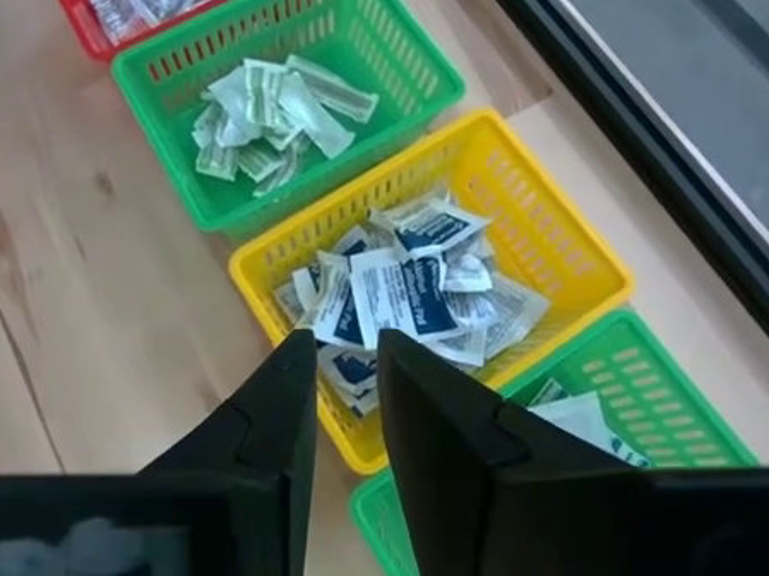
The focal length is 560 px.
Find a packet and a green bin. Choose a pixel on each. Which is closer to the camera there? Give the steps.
Packet: pixel (401, 304), depth ≈ 25.5 cm
Green bin: pixel (329, 16), depth ≈ 33.7 cm
Compare the depths: 25.5 < 33.7
Closer: packet
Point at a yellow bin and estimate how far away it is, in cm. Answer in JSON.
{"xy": [470, 156], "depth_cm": 29.4}
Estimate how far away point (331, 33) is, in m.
0.347
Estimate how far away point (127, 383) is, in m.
0.296
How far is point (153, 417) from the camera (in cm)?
29.1
